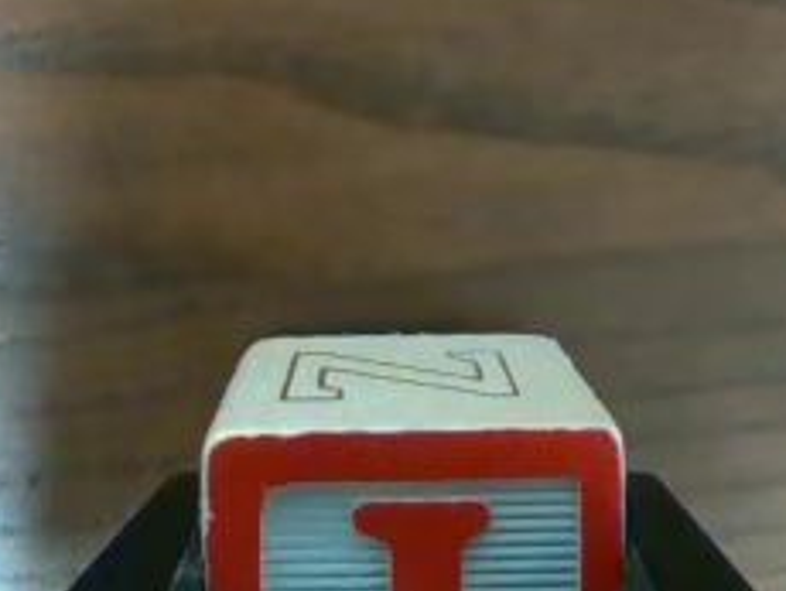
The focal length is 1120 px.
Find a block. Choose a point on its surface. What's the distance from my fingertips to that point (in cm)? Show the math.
Where the fingertips would meet: pixel (394, 533), depth ≈ 9.5 cm
Block: pixel (415, 452), depth ≈ 7.7 cm
Ahead = object depth − fingertip depth = 7.7 − 9.5 = -1.8 cm
Right of the fingertips ≈ 0.2 cm
Down from the fingertips ≈ -1.2 cm
Straight-line distance = √(ahead² + right² + down²) = √((-1.8)² + 0.2² + (-1.2)²) = 2.2 cm
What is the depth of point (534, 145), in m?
0.113
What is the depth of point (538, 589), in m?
0.078
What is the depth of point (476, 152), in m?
0.112
